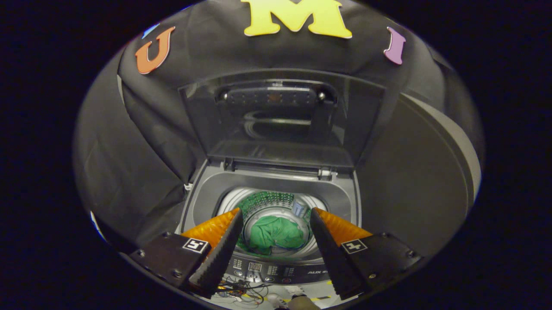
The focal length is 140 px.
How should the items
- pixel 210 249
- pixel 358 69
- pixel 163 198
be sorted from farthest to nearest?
pixel 163 198, pixel 358 69, pixel 210 249

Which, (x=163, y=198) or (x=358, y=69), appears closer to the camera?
(x=358, y=69)

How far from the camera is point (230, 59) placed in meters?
0.350

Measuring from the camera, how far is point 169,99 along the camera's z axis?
472 millimetres

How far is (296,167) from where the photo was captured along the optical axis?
27.9 centimetres

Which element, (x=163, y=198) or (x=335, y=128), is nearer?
(x=335, y=128)

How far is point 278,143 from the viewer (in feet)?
0.798

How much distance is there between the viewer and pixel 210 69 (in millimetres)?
378

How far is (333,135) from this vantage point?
212 mm

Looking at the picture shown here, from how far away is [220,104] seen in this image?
191 millimetres

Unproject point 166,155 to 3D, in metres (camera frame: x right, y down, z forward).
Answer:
(-0.791, -0.043, 0.756)

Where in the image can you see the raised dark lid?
(280,116)

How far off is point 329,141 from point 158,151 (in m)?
1.025

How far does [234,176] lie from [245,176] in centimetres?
2.8

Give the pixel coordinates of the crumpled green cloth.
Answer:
(276, 234)

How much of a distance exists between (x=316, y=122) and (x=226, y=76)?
0.505ft

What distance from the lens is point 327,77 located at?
0.142m

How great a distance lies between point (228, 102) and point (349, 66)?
0.482 m

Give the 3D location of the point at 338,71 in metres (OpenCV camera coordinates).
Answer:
(0.216, -0.379, 0.387)
